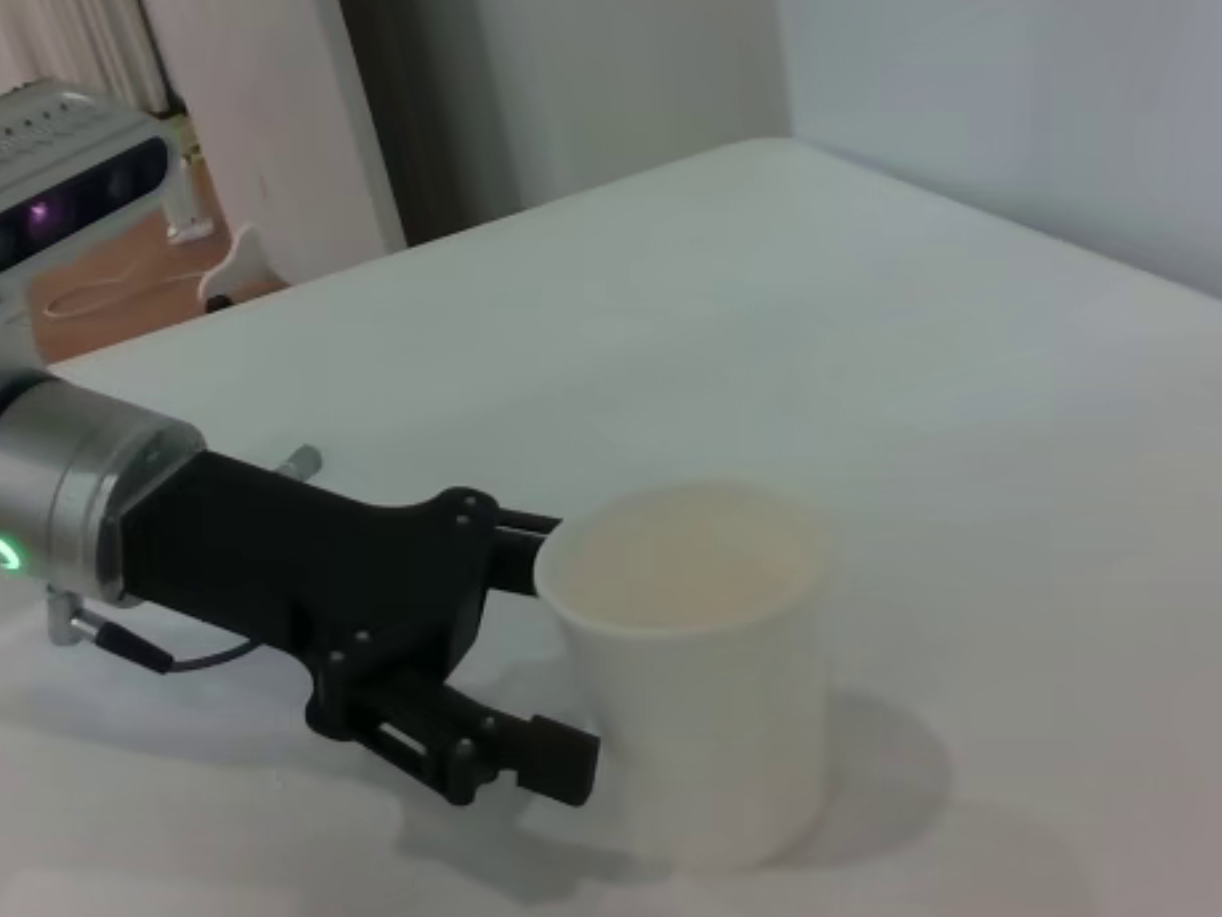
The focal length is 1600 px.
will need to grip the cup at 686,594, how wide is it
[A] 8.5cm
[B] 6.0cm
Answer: [B] 6.0cm
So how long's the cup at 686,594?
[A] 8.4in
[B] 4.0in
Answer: [B] 4.0in
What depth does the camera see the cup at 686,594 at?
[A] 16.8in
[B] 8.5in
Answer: [A] 16.8in
